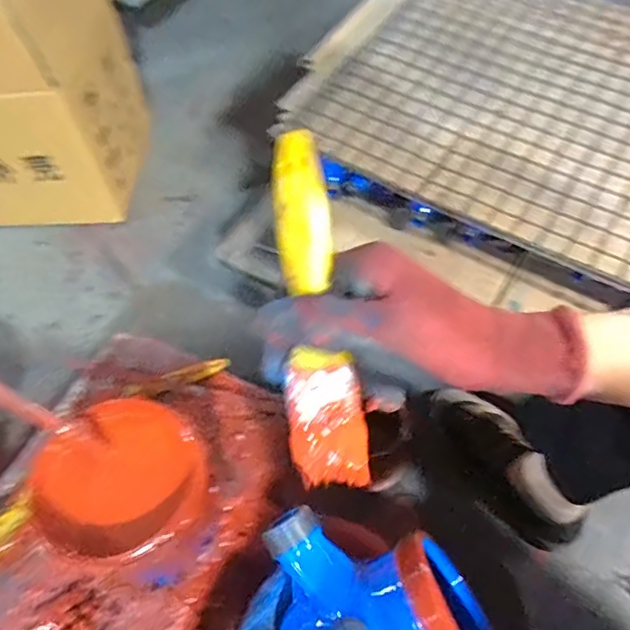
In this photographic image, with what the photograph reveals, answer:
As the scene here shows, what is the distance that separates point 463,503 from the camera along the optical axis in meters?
0.751

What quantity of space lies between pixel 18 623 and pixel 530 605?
0.577 meters

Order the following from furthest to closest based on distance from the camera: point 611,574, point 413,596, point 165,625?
1. point 611,574
2. point 165,625
3. point 413,596

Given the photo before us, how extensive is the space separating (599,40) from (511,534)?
2.675 feet

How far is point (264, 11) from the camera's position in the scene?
4.581 ft

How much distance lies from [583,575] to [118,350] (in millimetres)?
649

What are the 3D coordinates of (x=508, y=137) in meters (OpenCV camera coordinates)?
(0.298, -0.273, 0.856)

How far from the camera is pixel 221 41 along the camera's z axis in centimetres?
135.5

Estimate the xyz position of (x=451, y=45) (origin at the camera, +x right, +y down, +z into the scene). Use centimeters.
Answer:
(23.2, -45.7, 94.5)

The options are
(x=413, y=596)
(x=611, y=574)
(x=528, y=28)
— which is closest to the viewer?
(x=413, y=596)

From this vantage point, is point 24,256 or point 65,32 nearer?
point 65,32

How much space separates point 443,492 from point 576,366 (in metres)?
0.529

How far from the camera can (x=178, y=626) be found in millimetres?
525

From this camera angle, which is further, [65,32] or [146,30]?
[146,30]

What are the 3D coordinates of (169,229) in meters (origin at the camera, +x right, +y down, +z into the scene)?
(-0.281, -0.165, 1.070)

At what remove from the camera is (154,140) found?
1.187 meters

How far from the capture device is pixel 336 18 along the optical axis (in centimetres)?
145.9

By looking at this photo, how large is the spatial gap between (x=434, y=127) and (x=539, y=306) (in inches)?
12.59

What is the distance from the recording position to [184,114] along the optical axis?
51.19 inches

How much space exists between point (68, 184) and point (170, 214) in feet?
0.611

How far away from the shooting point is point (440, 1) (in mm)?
986

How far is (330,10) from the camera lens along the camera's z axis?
1463mm

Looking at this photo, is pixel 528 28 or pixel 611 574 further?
pixel 528 28
